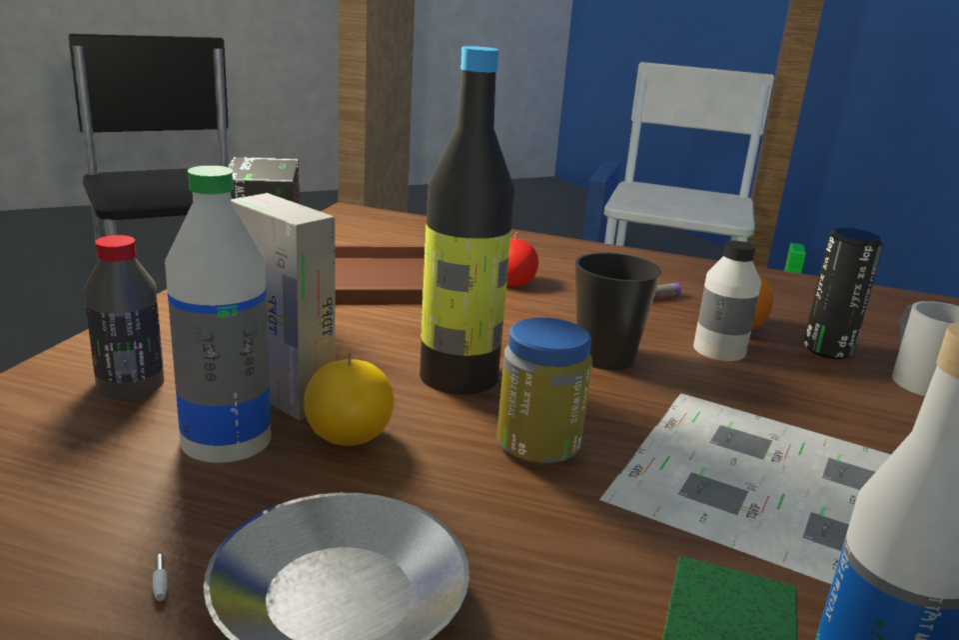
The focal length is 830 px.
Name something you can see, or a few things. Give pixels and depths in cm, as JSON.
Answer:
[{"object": "plug", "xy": [160, 580], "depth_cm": 49.9}, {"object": "jar", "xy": [544, 390], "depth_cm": 62.8}]

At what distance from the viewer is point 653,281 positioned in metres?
0.793

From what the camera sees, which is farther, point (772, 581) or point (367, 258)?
point (367, 258)

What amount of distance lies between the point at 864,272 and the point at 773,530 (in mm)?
369

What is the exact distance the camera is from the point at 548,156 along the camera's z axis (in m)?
4.815

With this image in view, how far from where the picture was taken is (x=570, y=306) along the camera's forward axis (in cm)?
98.3

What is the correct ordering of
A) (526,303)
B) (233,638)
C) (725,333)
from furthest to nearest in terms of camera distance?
(526,303) → (725,333) → (233,638)

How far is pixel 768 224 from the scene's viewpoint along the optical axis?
2.870 m

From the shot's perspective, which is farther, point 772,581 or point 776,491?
point 776,491

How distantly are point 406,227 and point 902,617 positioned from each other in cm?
94.7

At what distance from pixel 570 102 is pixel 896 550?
448.9 cm

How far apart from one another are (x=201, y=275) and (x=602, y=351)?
405 millimetres

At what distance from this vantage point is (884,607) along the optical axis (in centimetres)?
38.2

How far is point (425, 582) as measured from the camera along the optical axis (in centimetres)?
51.3

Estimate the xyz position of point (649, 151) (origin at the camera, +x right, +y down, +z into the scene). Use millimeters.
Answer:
(851, -842, 4127)

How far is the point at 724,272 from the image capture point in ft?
2.773

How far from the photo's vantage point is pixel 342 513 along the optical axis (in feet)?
1.833

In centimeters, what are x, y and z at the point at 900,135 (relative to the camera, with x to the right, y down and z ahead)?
(150.7, -65.9, 295.4)
